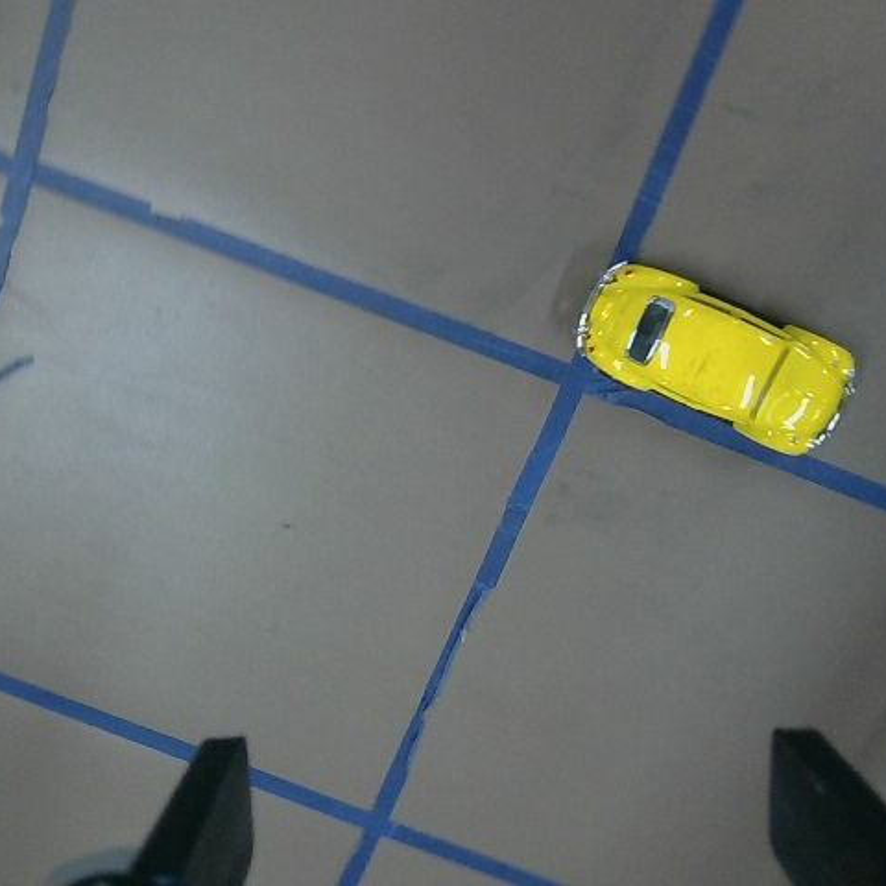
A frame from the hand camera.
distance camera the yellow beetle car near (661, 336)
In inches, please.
Depth: 12.9 inches.
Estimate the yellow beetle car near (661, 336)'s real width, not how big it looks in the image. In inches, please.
1.6 inches or so.
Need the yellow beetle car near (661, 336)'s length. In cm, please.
Around 10.6 centimeters long.
